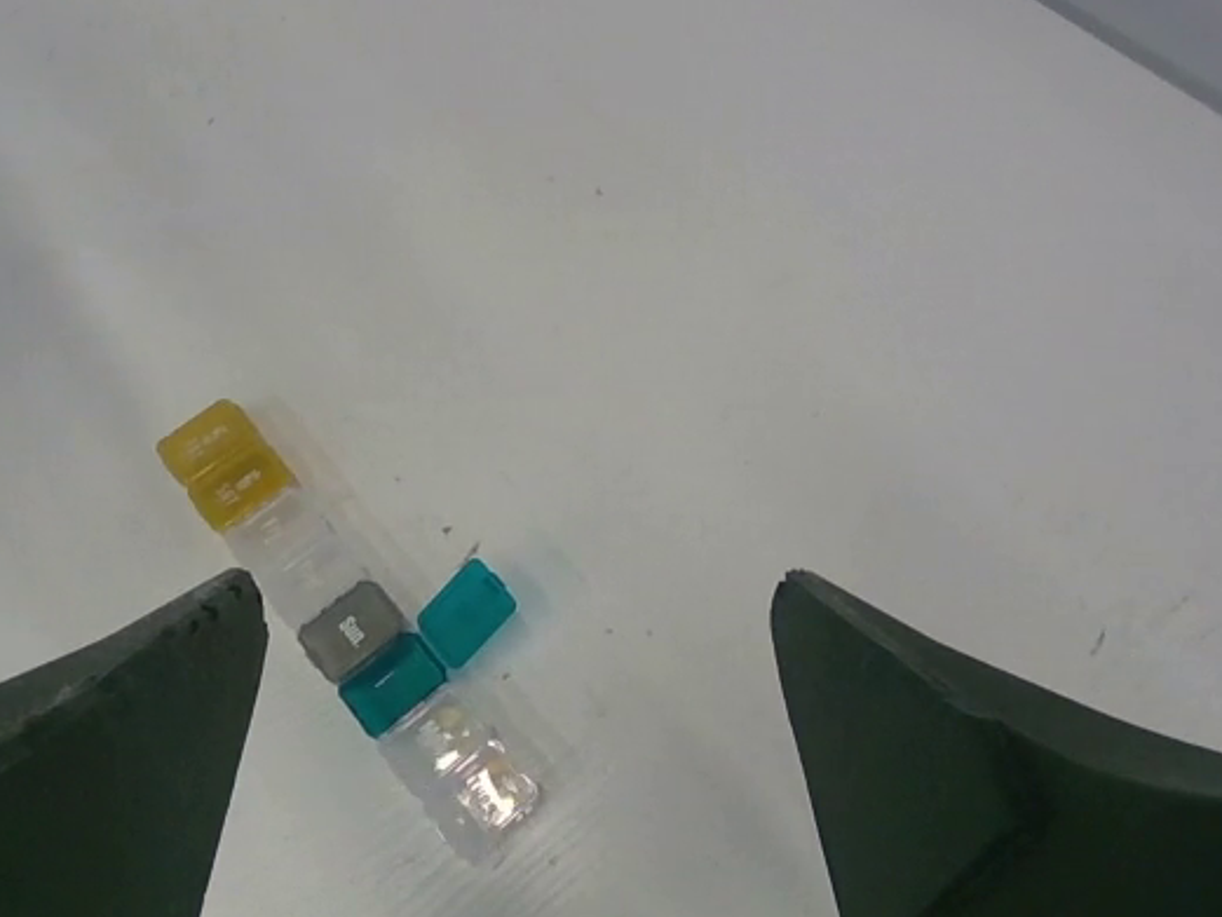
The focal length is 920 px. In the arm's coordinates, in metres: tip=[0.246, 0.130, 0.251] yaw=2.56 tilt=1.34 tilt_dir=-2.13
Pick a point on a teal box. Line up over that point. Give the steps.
Teal box: pixel (409, 674)
Spot straight below the gripper: (567, 786)
Error right in the image ≈ -0.062 m
Error up in the image ≈ 0.040 m
Image right, in the arm's axes = (cos(yaw), sin(yaw)) = (cos(2.56), sin(2.56)) = (-0.836, 0.549)
Image up, in the arm's axes = (-sin(yaw), cos(yaw)) = (-0.549, -0.836)
Move = error right · image right + error up · image up = -0.062 · (-0.836, 0.549) + 0.040 · (-0.549, -0.836) = (0.030, -0.067) m
New position = tip + move = (0.246, 0.130) + (0.030, -0.067) = (0.276, 0.063) m
Distance to move = √(0.030² + (-0.067)²) = 0.073 m
Lined up to begin with (within 0.02 m)? 0.073 ≥ 0.02, so no
